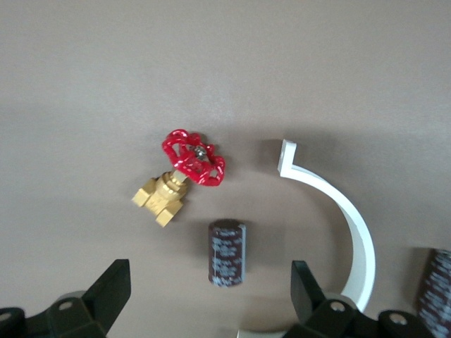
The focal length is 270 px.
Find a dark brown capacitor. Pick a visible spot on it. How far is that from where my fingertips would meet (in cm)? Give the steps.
Where the fingertips would meet: at (210, 275), depth ≈ 16.4 cm
Dark brown capacitor: at (227, 251), depth ≈ 20.5 cm
Ahead = object depth − fingertip depth = 20.5 − 16.4 = 4.1 cm
Right of the fingertips ≈ 1.0 cm
Down from the fingertips ≈ -0.2 cm
Total distance = √(ahead² + right² + down²) = √(4.1² + 1.0² + (-0.2)²) = 4.2 cm
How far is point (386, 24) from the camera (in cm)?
20.2
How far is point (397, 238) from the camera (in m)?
0.225
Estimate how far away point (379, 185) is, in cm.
22.0
